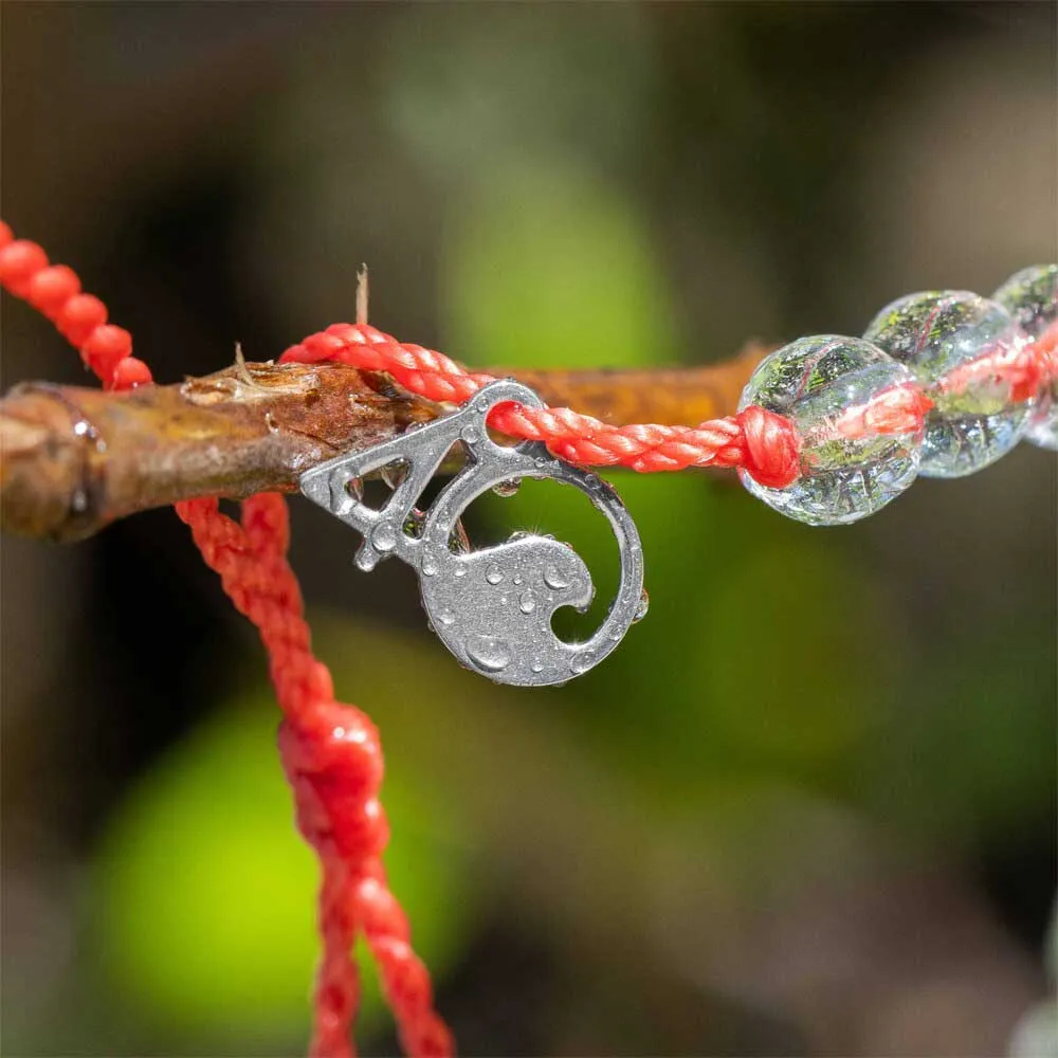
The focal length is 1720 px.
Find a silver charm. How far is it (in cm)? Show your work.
Pixel: (496, 575)
Opposite edges: (376, 448), (607, 651)
Apparent size = sqrt((607 - 376)**2 + (651 - 448)**2) = 308 px
Physical size ~ 1.3 cm
Distance = focal length * physical size / apparent size = 1720 * 1.3 / 308 = 7.3 cm
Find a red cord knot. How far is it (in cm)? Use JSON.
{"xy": [769, 447], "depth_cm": 7.3}
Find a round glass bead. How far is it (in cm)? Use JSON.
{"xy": [830, 432], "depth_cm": 7.5}
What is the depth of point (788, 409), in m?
0.07
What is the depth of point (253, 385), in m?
0.07
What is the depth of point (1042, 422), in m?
0.09
